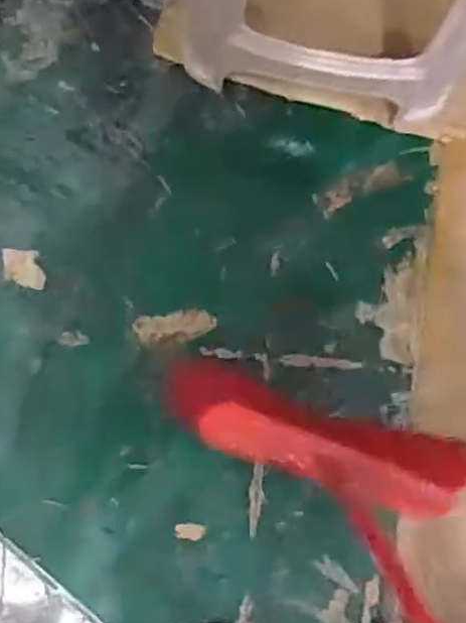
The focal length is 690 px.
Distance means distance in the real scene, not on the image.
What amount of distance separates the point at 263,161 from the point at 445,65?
25.4 cm

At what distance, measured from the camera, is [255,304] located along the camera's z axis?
0.934m

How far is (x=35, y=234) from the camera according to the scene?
91.9 cm

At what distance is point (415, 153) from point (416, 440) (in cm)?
37.5

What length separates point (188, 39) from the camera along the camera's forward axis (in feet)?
2.958

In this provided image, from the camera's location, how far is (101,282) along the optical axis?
0.904m

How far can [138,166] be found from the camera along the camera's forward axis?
3.038 ft

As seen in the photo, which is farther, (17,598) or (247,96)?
(247,96)

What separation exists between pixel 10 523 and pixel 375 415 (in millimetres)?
496

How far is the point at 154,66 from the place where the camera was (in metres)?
0.946

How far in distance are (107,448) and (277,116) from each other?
19.50 inches

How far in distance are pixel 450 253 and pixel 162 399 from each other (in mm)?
431

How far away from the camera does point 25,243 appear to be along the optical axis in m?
0.916

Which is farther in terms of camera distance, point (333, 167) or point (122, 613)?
point (333, 167)

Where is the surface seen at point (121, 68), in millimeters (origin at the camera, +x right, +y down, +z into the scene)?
(-154, -328, 949)

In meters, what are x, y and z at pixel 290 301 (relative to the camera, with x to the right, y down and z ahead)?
(0.073, -0.011, 0.937)

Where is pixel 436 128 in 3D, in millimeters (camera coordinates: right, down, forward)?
(263, -239, 977)

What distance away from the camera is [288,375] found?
0.917 metres

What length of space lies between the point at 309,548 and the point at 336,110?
0.573m

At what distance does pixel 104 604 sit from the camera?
872mm
